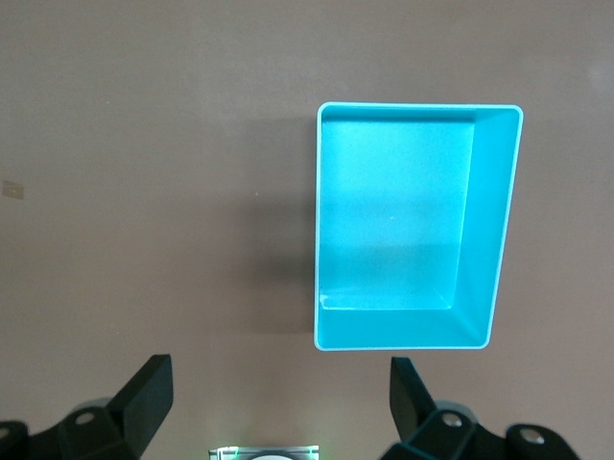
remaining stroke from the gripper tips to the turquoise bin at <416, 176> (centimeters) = 39.3
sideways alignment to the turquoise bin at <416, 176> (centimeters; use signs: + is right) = +17.3
